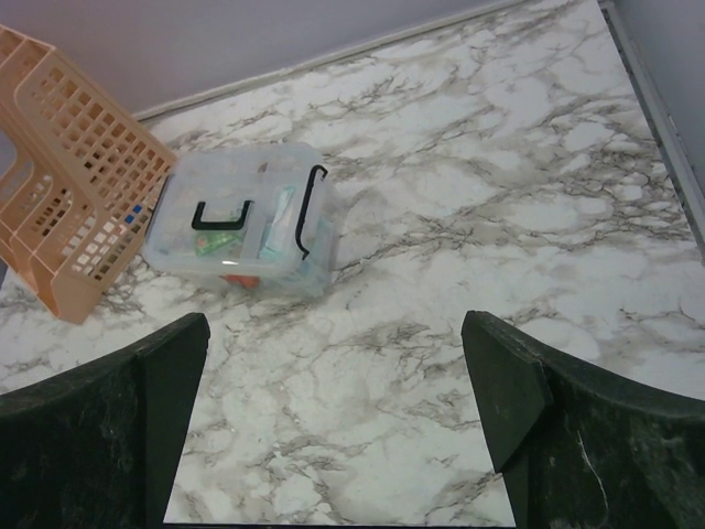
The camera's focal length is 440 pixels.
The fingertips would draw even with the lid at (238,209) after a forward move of 29.9 cm.
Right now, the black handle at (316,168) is 37.9 cm from the gripper tips.
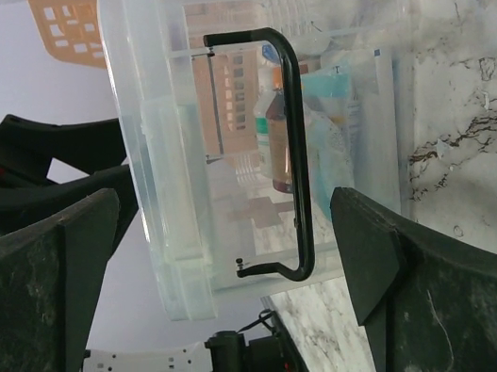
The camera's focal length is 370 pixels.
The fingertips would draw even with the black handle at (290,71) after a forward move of 2.7 cm.
